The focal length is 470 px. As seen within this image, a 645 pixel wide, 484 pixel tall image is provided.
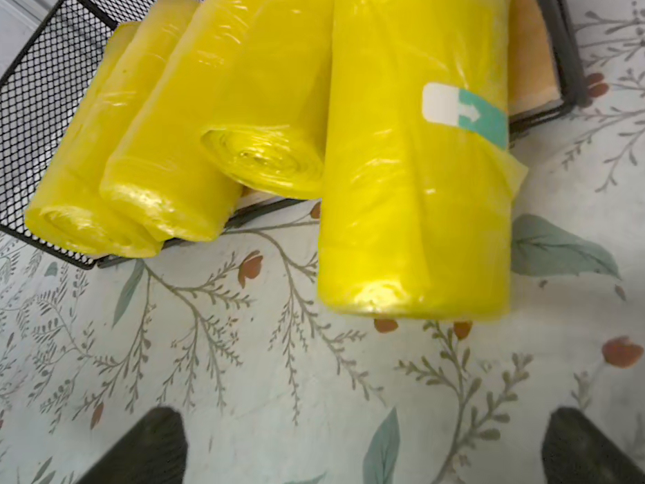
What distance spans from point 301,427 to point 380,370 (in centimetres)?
3.4

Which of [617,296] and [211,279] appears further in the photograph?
[211,279]

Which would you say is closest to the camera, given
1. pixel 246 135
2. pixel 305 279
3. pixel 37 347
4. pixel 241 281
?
pixel 246 135

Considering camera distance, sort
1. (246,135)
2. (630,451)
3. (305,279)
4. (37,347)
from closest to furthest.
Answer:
(630,451) < (246,135) < (305,279) < (37,347)

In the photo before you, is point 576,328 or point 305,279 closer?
point 576,328

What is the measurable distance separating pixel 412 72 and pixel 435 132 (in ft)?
0.055

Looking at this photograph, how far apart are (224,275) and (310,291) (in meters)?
0.057

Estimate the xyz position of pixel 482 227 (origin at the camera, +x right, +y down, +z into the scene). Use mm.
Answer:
(39, -4, 110)

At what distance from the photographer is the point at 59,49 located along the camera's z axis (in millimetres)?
315

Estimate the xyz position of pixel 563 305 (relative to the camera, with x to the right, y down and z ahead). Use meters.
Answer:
(0.066, 0.016, 0.124)

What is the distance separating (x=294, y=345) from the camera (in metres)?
0.181

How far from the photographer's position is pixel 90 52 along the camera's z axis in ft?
1.088

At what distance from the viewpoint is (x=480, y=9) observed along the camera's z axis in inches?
4.68

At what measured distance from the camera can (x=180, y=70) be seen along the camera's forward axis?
0.682 feet

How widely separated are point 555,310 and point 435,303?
4.3 centimetres

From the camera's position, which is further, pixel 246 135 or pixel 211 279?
pixel 211 279

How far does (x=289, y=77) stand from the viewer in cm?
16.4

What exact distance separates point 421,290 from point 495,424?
0.045m

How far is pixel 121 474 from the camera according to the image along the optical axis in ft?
0.273

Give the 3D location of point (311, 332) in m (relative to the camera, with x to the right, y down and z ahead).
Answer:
(-0.003, 0.030, 0.178)

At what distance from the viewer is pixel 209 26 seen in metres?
0.214

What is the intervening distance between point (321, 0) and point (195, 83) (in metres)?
0.067

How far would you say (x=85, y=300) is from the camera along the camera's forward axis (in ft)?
1.014
